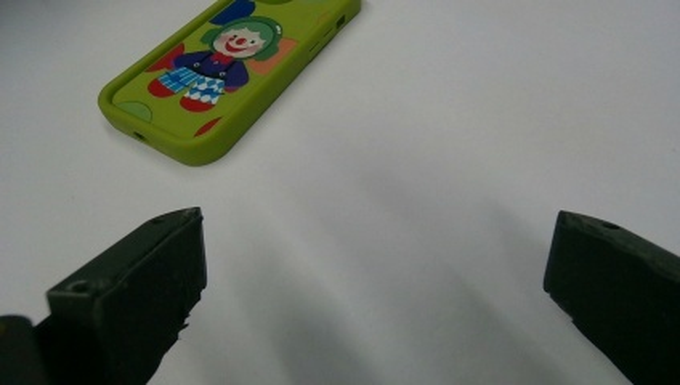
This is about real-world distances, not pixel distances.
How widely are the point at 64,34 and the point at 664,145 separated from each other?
0.337m

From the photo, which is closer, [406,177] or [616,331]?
[616,331]

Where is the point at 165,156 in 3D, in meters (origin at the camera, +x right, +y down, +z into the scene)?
(-0.081, -0.017, 0.162)

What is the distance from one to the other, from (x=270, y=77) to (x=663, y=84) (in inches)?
7.21

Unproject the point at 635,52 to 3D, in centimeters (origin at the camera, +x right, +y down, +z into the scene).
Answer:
(14.8, -7.0, 17.3)

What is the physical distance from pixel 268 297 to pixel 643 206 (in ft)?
0.462

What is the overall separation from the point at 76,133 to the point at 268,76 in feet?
0.338

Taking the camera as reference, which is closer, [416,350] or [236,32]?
[416,350]

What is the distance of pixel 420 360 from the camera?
4.21 inches

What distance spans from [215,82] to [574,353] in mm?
179

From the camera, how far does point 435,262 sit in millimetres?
124

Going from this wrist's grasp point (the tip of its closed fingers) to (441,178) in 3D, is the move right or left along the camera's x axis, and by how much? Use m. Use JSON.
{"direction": "right", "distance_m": 0.033}

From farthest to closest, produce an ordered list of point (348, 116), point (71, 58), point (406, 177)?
point (71, 58), point (348, 116), point (406, 177)

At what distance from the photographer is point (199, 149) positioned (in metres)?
0.150

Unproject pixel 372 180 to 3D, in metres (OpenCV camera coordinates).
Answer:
(0.014, -0.005, 0.145)

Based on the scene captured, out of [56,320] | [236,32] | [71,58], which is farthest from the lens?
[71,58]

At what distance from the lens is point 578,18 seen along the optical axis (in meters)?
0.192

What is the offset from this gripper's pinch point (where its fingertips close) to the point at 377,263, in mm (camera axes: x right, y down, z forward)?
(5, 19, 13)

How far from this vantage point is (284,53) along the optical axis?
0.178m

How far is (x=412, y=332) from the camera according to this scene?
111 mm

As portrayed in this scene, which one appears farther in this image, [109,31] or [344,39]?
[109,31]

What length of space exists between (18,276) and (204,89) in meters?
0.107

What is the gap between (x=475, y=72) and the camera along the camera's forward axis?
175mm

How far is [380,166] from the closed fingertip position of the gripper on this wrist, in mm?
41

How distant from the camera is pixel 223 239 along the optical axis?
13.6cm

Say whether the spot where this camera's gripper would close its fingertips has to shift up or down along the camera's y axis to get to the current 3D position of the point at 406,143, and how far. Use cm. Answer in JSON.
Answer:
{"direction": "up", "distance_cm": 2.8}

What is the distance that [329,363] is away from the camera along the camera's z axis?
0.109 metres
